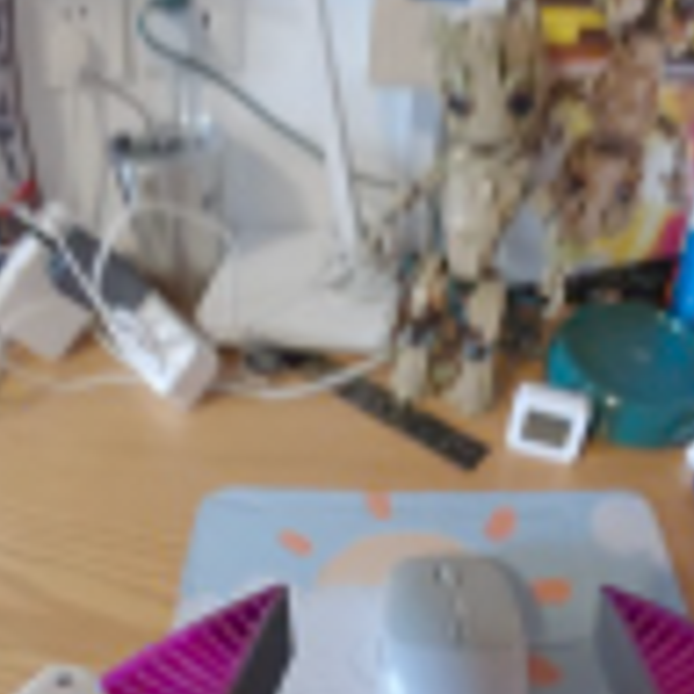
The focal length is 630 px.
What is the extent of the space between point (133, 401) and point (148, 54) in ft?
0.874

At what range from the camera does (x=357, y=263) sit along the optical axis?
0.450m

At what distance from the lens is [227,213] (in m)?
0.530

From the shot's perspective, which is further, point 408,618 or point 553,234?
point 553,234

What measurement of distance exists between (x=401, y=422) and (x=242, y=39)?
307 mm

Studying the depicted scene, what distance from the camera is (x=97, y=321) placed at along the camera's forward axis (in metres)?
0.463

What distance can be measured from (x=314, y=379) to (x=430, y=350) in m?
0.081

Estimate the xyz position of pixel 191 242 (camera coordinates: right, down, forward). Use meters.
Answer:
(-0.119, -0.079, 0.467)

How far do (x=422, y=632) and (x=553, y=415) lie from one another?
6.61 inches

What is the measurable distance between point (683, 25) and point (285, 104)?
0.299 meters

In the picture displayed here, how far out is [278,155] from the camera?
49.8 cm

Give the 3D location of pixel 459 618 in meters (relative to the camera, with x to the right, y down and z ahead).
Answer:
(0.042, 0.109, 0.235)

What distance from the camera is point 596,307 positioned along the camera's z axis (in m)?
0.428

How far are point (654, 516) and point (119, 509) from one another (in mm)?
309

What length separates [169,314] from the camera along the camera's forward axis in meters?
0.409

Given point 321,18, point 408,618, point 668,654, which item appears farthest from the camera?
point 321,18

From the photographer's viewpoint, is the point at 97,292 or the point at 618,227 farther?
the point at 618,227

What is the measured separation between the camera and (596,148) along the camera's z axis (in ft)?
1.302

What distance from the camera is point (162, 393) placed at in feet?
1.376

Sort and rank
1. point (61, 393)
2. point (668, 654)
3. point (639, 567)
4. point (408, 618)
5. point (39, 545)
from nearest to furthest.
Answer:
point (668, 654), point (408, 618), point (639, 567), point (39, 545), point (61, 393)

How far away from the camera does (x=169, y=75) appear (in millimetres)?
457

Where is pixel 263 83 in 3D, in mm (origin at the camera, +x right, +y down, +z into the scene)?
(-69, -203, 460)

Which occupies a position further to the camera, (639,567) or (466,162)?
(466,162)
